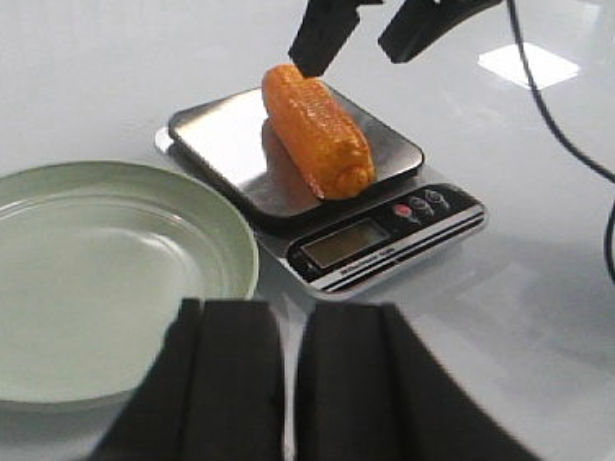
In reality, the corn is 4.4 cm wide.
The corn has a depth from the camera of 47.8 cm.
The range from the camera to the scale is 47.7 cm.
